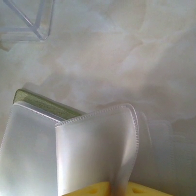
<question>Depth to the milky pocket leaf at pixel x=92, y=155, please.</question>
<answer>10 cm</answer>
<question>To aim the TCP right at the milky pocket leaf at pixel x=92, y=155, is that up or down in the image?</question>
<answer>up</answer>
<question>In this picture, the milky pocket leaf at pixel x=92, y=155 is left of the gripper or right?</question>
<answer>left</answer>
